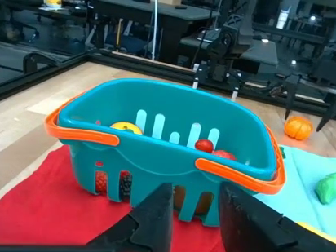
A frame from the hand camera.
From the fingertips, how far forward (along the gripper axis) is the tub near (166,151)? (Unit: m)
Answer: 0.114 metres
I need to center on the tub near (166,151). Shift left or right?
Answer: left
